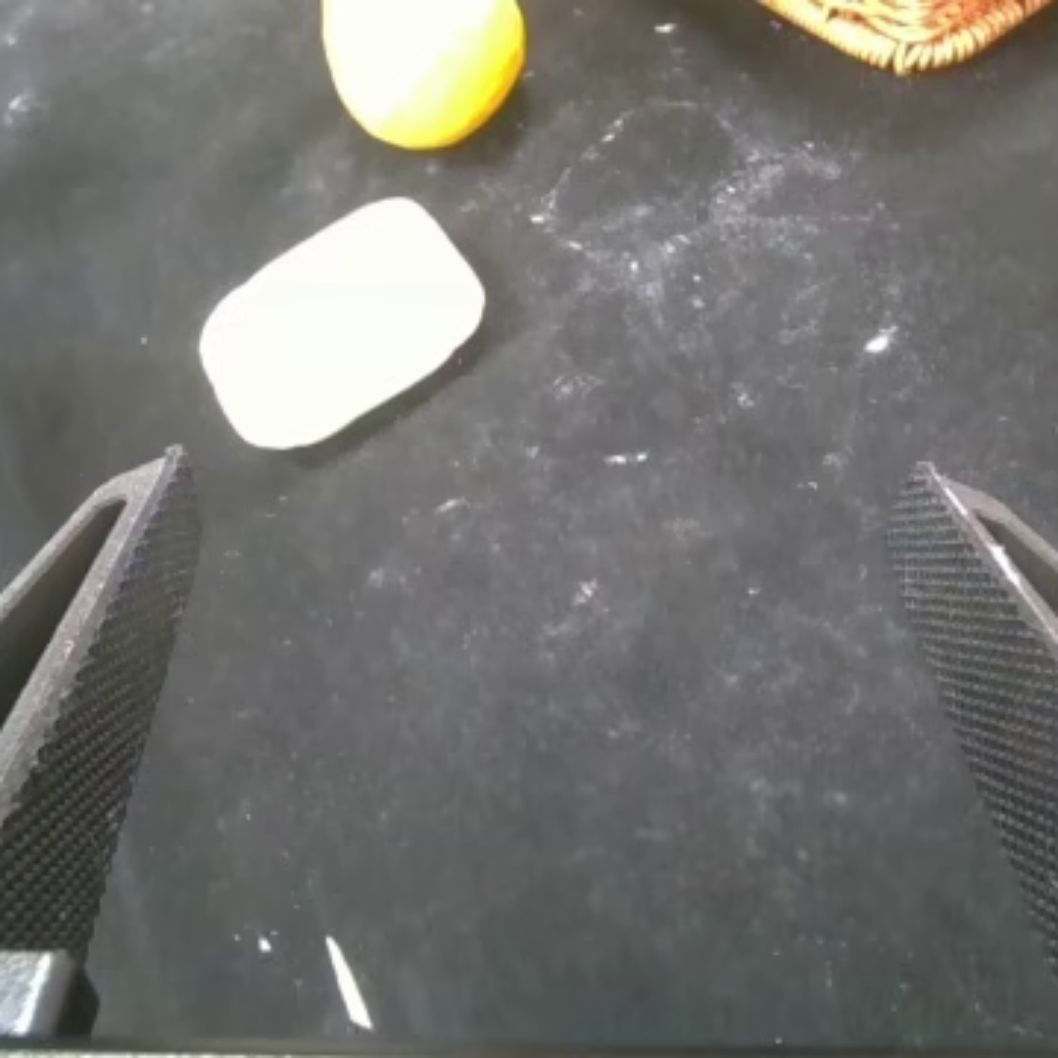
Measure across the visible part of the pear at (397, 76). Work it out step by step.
Real size: about 6.5 cm
Edges: (330, 76), (518, 76)
Size in the image = 518 - 330 = 188 px
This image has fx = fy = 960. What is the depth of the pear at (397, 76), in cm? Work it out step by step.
Distance from the camera = focal length * real size / size in the image = 960 * 6.5 / 188 = 33.2 cm
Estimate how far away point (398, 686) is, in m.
0.250
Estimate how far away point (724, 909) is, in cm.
20.2
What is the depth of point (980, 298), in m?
0.251
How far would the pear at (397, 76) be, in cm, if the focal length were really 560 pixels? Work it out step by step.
Distance from the camera = focal length * real size / size in the image = 560 * 6.5 / 188 = 19.4 cm
